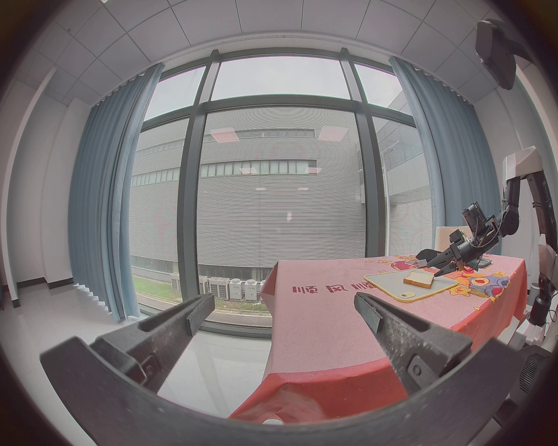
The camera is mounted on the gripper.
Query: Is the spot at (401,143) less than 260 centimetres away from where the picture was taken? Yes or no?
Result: Yes
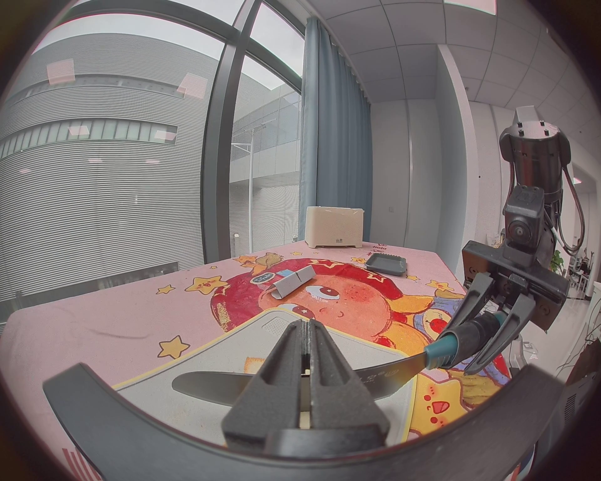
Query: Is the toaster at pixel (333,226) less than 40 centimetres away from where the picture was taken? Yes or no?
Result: No
